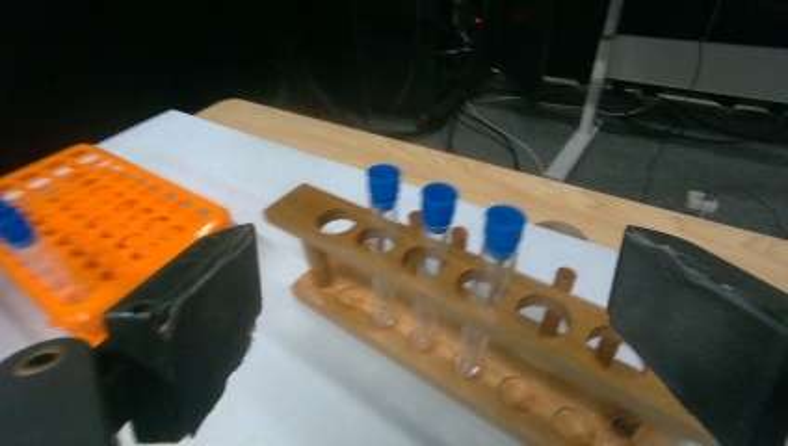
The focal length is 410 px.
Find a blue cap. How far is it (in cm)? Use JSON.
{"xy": [439, 192], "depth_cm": 17.7}
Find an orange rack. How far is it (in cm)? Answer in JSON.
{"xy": [116, 218], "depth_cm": 31.1}
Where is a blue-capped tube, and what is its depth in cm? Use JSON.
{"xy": [504, 218], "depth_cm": 16.0}
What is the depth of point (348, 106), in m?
1.663
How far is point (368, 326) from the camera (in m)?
0.258
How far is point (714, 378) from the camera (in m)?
0.064
